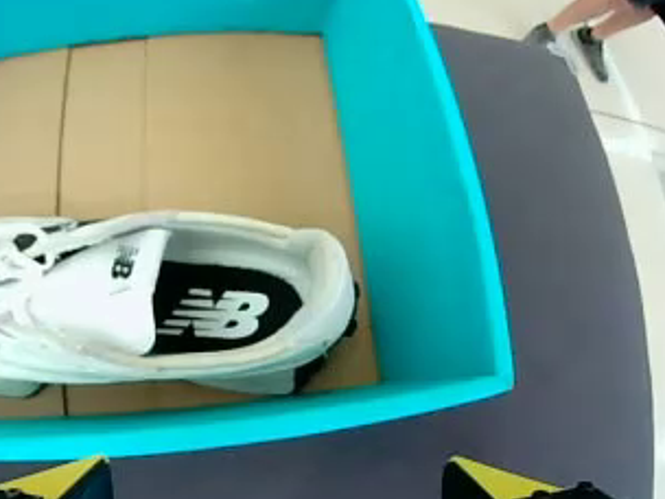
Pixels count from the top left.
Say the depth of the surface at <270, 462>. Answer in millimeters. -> 271 millimeters, roughly.
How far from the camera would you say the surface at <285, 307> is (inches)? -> Roughly 10.0 inches.
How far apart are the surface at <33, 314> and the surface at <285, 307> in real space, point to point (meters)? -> Straight line: 0.134 meters.
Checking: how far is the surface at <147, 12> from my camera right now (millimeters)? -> It's roughly 298 millimeters from the lens.
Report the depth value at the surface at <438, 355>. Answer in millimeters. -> Roughly 232 millimeters.
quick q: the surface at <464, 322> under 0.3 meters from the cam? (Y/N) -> Y.
